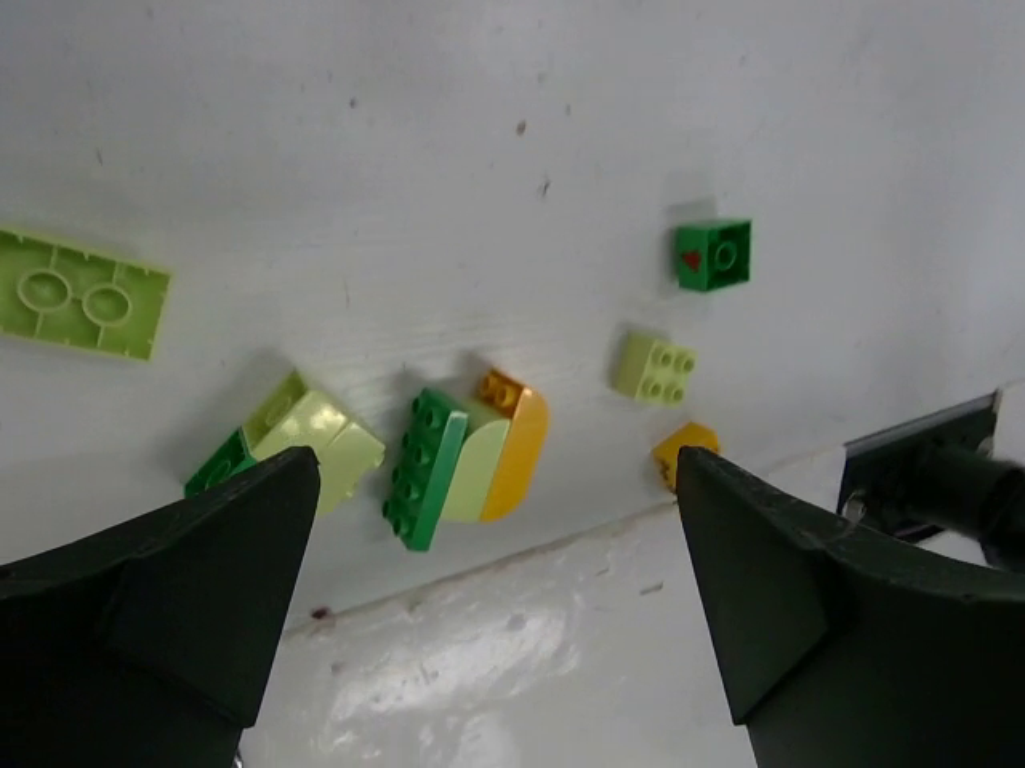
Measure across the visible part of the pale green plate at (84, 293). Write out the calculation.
Actual span ≈ 3.0 cm
Edges: (67, 344), (86, 250)
Span in the image = √((86 - 67)² + (344 - 250)²) = 96 px
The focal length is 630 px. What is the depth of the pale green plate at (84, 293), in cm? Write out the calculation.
Distance from the camera = focal length × actual span / span in the image = 630 × 3.0 / 96 = 19.7 cm
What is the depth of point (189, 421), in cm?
23.3
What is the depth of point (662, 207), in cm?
30.9
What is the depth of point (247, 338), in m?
0.234
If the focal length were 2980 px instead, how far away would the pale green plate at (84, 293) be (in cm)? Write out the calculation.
Distance from the camera = focal length × actual span / span in the image = 2980 × 3.0 / 96 = 93.1 cm
